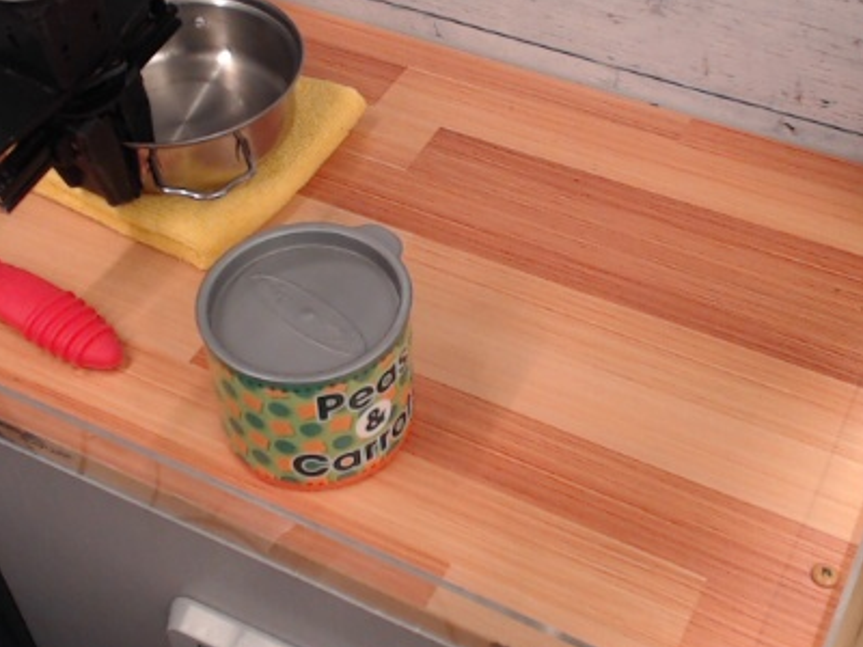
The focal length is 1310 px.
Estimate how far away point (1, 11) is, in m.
0.416
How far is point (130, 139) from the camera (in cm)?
48.5
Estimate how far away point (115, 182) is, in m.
0.482
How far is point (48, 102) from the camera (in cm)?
43.4
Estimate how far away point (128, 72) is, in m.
0.462
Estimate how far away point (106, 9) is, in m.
0.457
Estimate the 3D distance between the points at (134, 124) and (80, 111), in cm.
2.6
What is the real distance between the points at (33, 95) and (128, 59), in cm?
4.1
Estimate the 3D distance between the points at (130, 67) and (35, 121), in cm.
3.8
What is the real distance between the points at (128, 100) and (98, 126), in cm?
1.7
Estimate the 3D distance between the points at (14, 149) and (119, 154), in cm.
5.8
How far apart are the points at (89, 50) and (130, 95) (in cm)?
3.0
